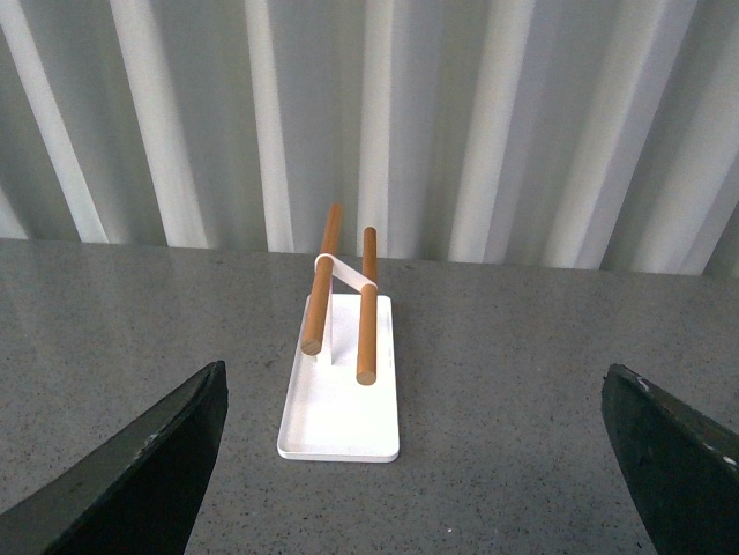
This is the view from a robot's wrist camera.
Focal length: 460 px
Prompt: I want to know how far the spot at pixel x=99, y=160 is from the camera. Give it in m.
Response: Somewhere near 0.662m.

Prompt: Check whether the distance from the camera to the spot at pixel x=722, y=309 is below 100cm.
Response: Yes

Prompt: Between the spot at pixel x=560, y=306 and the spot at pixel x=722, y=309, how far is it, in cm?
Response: Roughly 23.5cm.

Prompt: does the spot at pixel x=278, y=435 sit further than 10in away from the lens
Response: Yes

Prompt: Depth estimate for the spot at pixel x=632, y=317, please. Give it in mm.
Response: Maybe 609mm.

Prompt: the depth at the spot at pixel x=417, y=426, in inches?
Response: It's about 17.0in away.

